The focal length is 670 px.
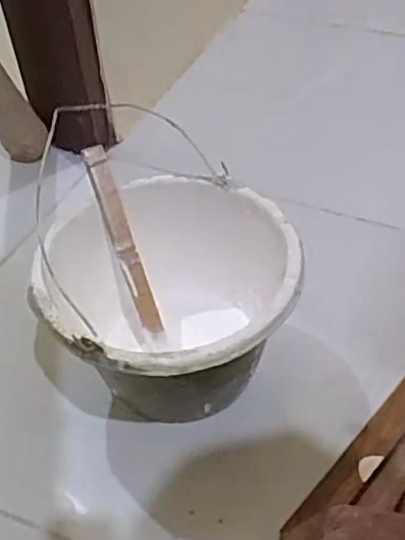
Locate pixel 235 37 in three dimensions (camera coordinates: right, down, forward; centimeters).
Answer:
(5.6, -38.6, 113.2)

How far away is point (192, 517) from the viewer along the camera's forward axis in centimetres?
57.7

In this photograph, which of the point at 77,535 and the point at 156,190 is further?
the point at 156,190

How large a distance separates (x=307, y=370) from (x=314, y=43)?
676mm

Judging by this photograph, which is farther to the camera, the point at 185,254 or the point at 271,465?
the point at 185,254

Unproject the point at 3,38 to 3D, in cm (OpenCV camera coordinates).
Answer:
(-25.5, -29.6, 88.2)

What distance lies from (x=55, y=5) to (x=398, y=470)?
69.6 cm

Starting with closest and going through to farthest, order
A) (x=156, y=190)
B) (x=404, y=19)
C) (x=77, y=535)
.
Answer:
1. (x=77, y=535)
2. (x=156, y=190)
3. (x=404, y=19)

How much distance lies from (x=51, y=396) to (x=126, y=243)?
171 millimetres

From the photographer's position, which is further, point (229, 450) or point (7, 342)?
point (7, 342)

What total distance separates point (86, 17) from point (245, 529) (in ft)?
2.228

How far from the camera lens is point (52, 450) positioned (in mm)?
630

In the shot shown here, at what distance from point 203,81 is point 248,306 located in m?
0.575

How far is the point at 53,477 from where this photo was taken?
61.0cm

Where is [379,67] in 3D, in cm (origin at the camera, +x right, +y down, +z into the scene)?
(32.1, -36.5, 121.2)

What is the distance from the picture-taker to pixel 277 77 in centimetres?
119.6

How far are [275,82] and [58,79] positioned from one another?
423 mm

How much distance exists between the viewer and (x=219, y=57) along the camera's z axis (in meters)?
1.126

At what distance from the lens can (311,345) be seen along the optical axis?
0.728 m

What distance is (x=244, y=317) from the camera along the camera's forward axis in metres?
0.702

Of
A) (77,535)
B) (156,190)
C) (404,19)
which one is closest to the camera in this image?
(77,535)

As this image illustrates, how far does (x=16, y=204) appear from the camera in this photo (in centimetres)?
86.9

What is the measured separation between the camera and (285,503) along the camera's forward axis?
0.580 meters
